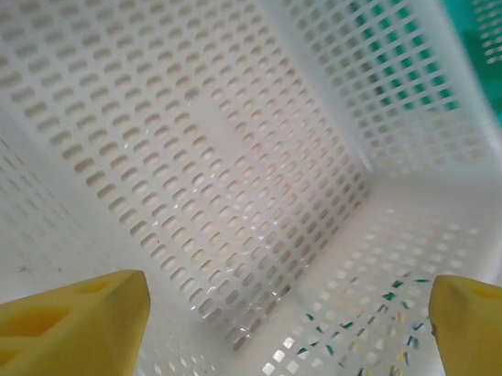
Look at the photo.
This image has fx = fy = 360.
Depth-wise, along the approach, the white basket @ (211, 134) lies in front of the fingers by 15.8 cm.
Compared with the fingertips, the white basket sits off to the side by 5.3 cm to the left.
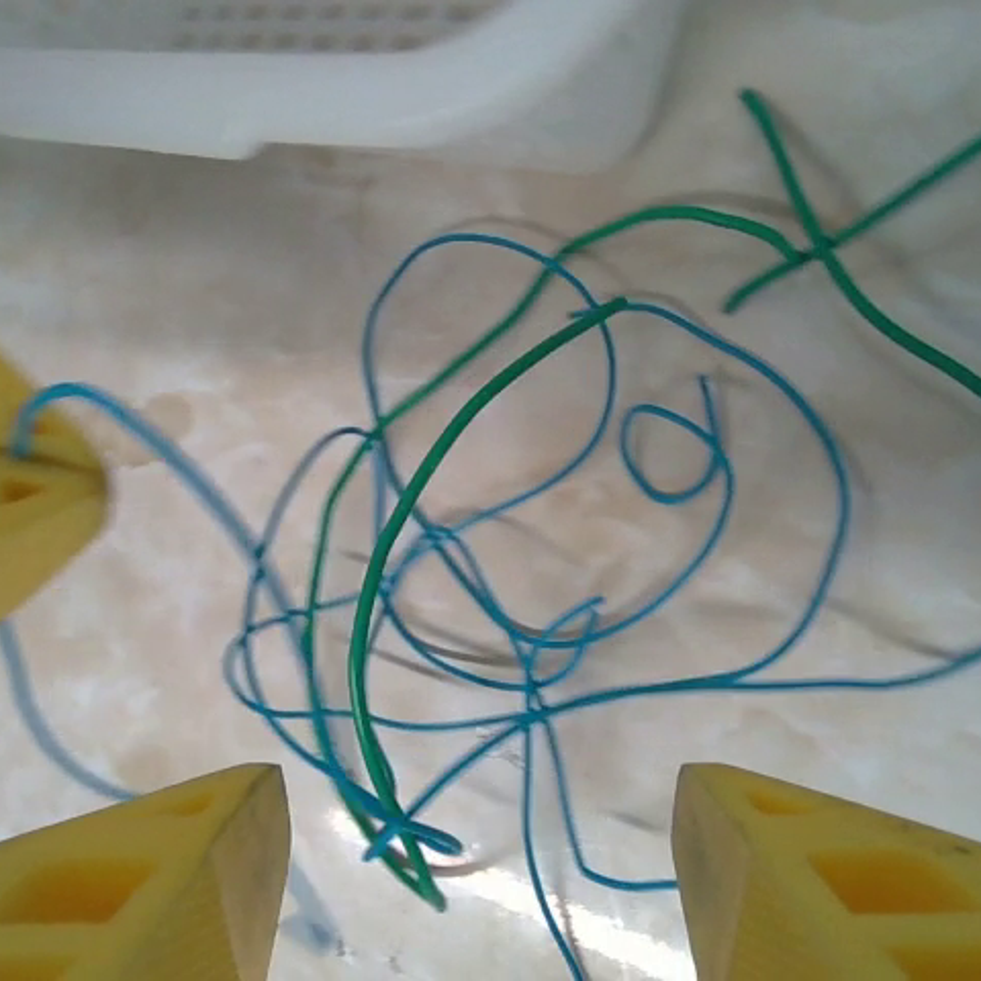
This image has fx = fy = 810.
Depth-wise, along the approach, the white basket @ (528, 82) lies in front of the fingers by 4.8 cm.
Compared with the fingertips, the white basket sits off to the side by 0.6 cm to the right.
